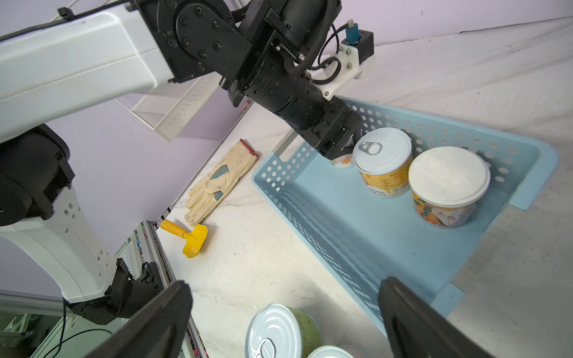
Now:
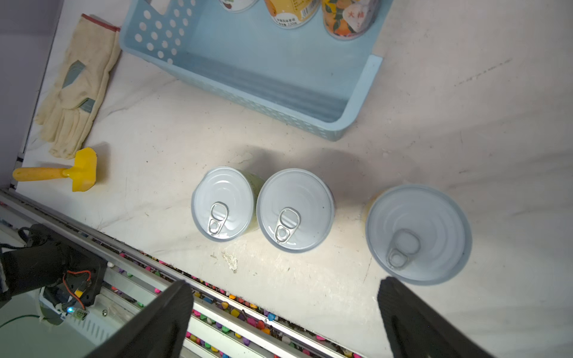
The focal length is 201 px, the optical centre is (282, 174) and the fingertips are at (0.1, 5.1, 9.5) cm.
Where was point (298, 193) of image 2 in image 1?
out of view
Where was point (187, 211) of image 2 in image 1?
[244, 321]
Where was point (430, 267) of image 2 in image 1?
out of view
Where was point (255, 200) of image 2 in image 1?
[303, 357]
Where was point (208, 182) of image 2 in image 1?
[268, 313]
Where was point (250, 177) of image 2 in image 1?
[305, 327]
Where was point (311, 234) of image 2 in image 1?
out of view
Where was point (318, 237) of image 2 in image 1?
out of view
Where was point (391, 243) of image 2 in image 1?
out of view
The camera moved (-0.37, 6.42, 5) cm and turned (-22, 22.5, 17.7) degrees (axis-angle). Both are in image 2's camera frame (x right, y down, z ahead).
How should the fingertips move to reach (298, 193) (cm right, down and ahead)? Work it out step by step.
In image 1: out of view, so can't triangulate
Estimated depth ≈ 19.2 cm
Right of the camera ≈ 1.5 cm
Down from the camera ≈ 1.6 cm
From the fingertips = (right, down, depth) - fingertips = (1.5, 1.6, 19.2) - (0.1, 5.1, 9.5) = (1.4, -3.5, 9.7) cm
Between the fingers? no
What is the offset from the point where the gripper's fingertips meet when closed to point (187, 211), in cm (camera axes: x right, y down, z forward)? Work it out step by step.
In image 1: (244, 321)
Lens distortion: small, but non-square pixels can throw off triangulation
Estimated depth ≈ 29.7 cm
Right of the camera ≈ -14.1 cm
Down from the camera ≈ 5.1 cm
From the fingertips = (right, down, depth) - fingertips = (-14.1, 5.1, 29.7) - (0.1, 5.1, 9.5) = (-14.2, 0.0, 20.2) cm
Between the fingers? no
